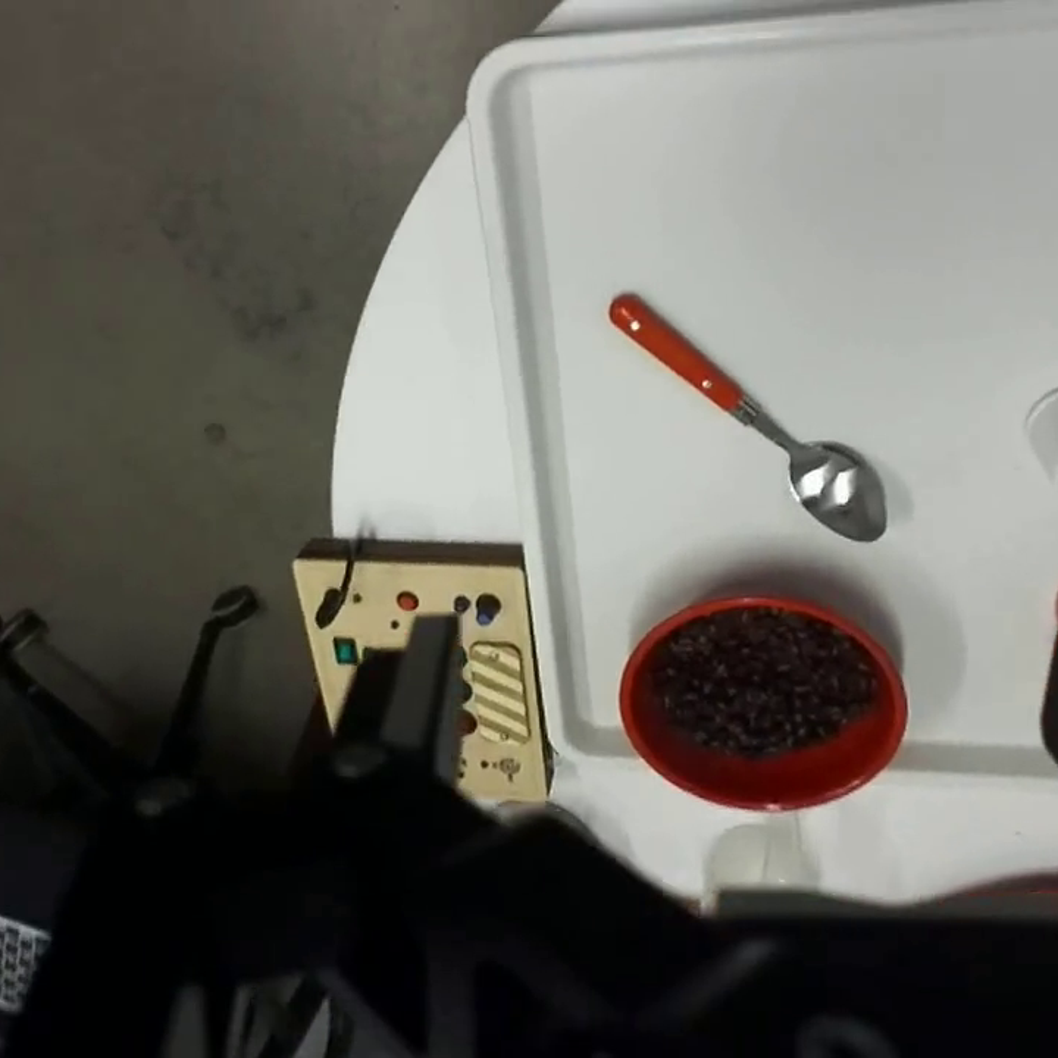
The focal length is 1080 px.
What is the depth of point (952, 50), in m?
0.494
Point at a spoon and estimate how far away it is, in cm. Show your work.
Position in the image: (829, 472)
Edge pixels: (668, 323), (883, 531)
Size in the image = √((883 - 668)² + (531 - 323)²) = 299 px
Physical size ≈ 17.3 cm
Distance = focal length · physical size / size in the image = 1080 · 17.3 / 299 = 62.5 cm
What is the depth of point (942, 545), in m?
0.630
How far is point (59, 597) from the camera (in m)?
1.997
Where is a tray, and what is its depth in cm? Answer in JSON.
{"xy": [914, 200], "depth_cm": 53.3}
